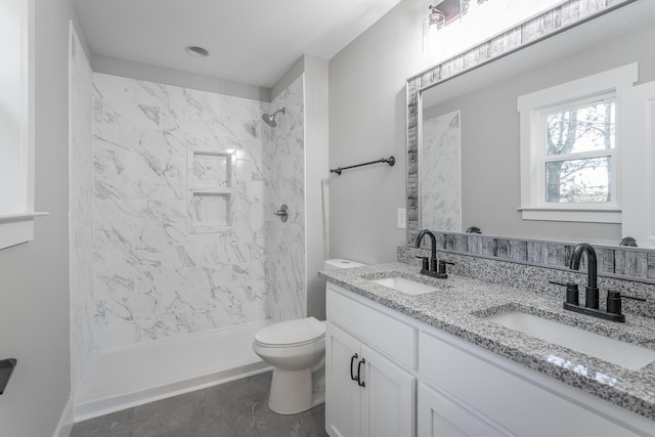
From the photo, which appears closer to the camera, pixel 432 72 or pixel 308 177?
pixel 432 72

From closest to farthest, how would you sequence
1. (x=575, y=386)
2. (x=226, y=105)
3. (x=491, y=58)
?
(x=575, y=386), (x=491, y=58), (x=226, y=105)

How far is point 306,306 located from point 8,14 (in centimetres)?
219

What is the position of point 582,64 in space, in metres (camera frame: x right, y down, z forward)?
(0.88, -0.53, 1.08)

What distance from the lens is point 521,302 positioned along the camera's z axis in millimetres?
1074

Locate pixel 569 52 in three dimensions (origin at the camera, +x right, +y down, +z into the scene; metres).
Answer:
(0.86, -0.59, 1.11)

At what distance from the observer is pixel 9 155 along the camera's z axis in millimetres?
1028

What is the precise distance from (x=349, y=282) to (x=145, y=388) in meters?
1.66

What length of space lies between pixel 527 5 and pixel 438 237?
1.05 m

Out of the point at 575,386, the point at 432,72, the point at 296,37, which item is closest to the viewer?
the point at 575,386

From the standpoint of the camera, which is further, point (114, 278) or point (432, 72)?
point (114, 278)

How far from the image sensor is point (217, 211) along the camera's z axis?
3.04 metres

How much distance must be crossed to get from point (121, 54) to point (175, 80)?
42 centimetres

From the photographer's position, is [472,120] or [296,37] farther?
[296,37]

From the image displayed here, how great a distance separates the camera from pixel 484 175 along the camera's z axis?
1.42 meters

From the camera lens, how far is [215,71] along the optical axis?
281 cm

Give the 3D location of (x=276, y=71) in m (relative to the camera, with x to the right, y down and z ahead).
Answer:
(-0.45, -1.32, 2.82)

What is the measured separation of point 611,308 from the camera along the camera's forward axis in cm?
89

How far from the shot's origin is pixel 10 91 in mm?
1035

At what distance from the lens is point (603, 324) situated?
0.86 metres

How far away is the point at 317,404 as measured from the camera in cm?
200

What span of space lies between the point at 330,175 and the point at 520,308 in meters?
1.78

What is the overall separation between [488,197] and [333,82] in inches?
64.6
